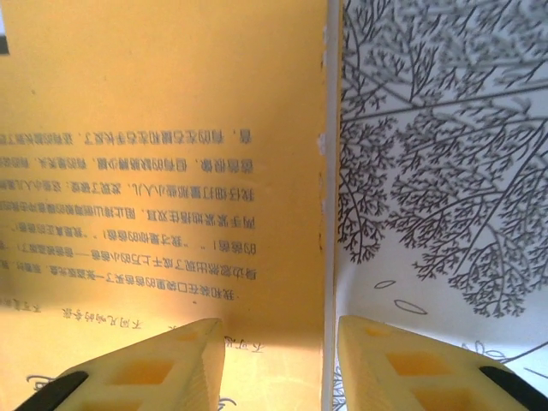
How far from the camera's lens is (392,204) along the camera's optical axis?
9.0 cm

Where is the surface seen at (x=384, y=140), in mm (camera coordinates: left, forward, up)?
(-28, 86, 17)

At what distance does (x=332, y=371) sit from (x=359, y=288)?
0.024 metres

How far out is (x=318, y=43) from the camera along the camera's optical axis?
0.073 meters

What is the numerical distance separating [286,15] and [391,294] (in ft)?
0.254

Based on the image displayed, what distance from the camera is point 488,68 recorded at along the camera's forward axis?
0.251ft

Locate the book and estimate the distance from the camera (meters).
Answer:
(171, 154), 0.087 meters

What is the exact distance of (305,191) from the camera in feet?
0.263

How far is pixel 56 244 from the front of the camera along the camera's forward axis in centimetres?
10.6

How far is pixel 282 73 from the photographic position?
0.075m

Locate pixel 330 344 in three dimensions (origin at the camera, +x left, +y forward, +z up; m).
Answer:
(-0.015, 0.091, -0.038)

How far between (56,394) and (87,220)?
55 mm

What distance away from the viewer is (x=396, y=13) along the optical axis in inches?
3.11

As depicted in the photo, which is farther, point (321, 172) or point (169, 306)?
point (169, 306)

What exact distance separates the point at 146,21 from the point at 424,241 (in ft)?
0.297

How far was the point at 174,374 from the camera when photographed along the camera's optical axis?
0.063 m
